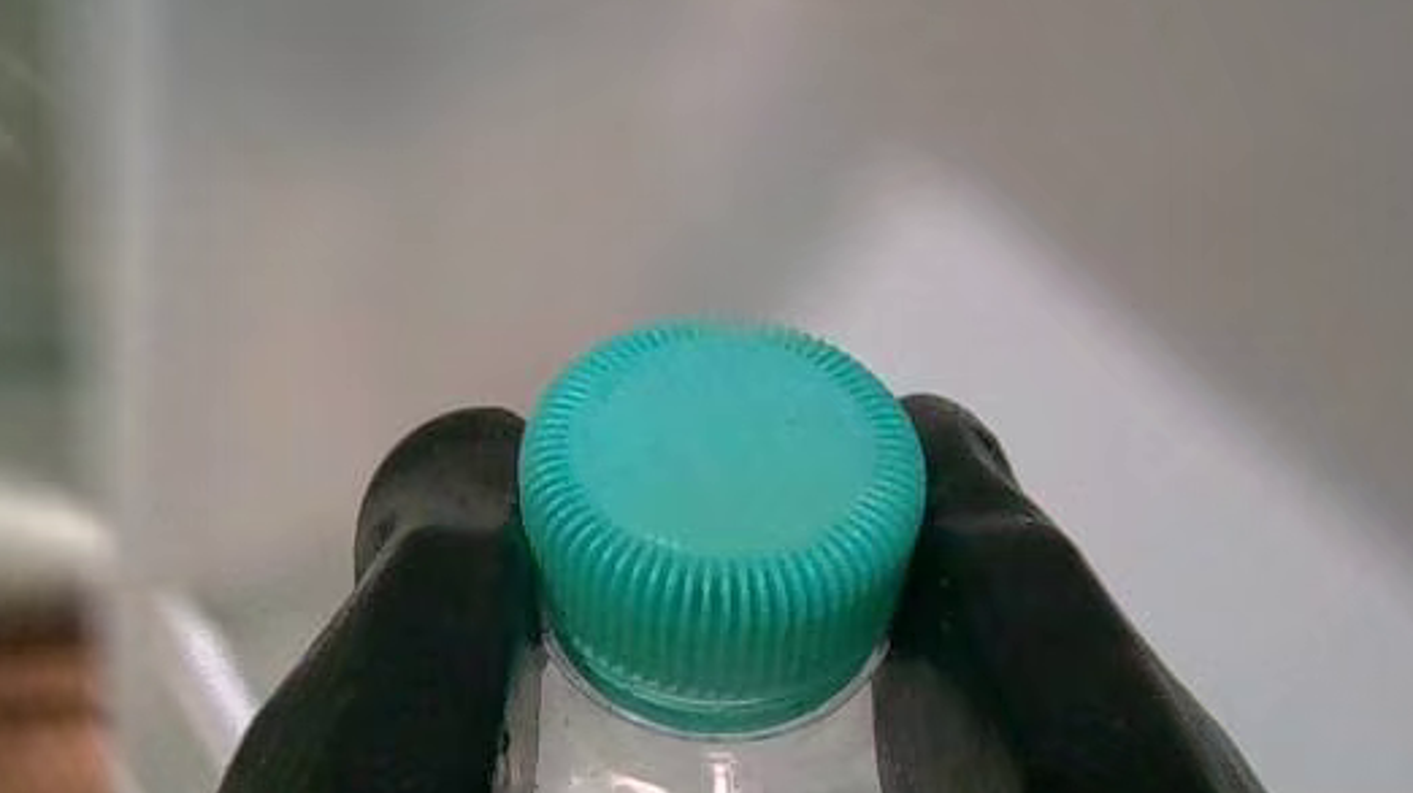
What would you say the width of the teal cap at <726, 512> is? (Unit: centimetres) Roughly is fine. About 3 cm, judging by the image.
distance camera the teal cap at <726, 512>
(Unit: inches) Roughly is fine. Around 3 in.
